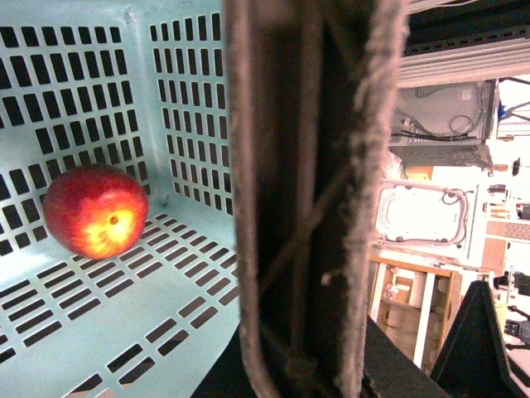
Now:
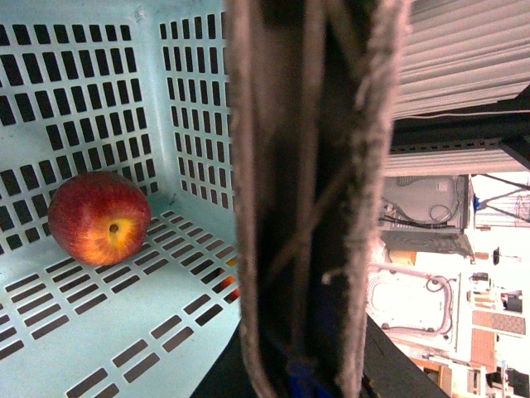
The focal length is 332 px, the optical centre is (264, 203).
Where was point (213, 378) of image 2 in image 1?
on the gripper
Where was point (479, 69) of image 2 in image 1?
out of view
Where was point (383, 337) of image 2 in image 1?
on the gripper
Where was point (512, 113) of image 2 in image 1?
out of view
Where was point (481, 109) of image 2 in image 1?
out of view
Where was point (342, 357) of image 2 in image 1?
on the gripper
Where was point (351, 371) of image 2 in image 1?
on the gripper
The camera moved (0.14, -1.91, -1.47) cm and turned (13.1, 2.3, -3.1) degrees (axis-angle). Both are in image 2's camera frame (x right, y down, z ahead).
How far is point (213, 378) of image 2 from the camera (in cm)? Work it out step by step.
In image 1: it moves with the camera, so can't triangulate
Depth ≈ 5.6 cm
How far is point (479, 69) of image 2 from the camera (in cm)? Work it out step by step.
In image 1: out of view, so can't triangulate
Depth ≈ 61.8 cm
